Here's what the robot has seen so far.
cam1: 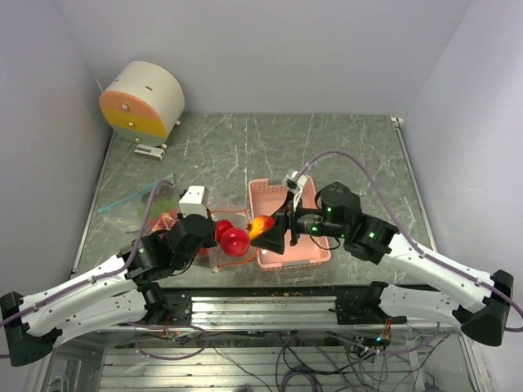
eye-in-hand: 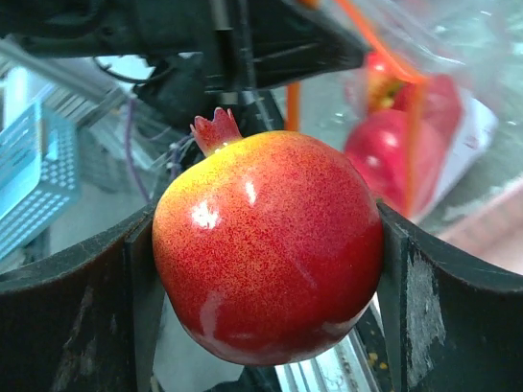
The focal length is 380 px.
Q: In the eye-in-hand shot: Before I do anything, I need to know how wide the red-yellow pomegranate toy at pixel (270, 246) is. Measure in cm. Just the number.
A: 6.9
